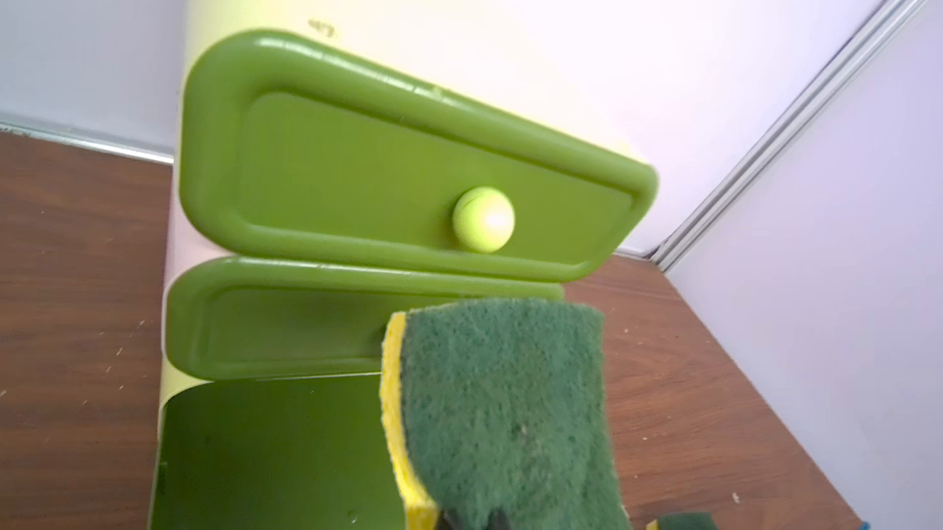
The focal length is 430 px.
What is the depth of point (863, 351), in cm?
56.5
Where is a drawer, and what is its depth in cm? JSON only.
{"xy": [335, 156], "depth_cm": 13.2}
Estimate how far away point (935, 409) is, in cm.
50.6
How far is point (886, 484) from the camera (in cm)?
53.5
